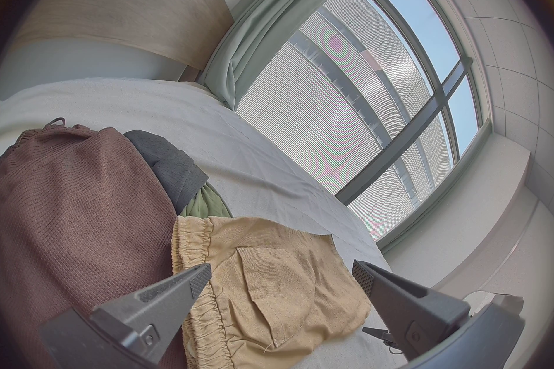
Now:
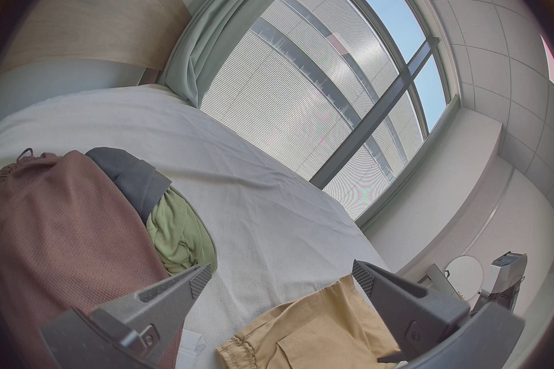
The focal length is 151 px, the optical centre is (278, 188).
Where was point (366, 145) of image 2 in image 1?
[394, 165]
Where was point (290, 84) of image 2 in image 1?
[324, 97]
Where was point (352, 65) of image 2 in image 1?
[385, 82]
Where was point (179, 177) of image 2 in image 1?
[214, 173]
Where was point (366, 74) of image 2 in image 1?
[398, 92]
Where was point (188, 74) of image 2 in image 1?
[227, 77]
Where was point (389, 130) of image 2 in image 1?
[418, 151]
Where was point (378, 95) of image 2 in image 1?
[410, 114]
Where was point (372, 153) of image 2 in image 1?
[398, 174]
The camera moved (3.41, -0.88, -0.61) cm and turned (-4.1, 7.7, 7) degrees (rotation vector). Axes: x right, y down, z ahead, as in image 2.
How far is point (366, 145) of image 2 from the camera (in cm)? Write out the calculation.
In image 1: (394, 165)
Lens distortion: too large to triangulate
Estimated depth ≈ 143.0 cm
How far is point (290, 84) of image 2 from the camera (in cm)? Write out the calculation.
In image 1: (324, 97)
Lens distortion: too large to triangulate
Estimated depth ≈ 99.2 cm
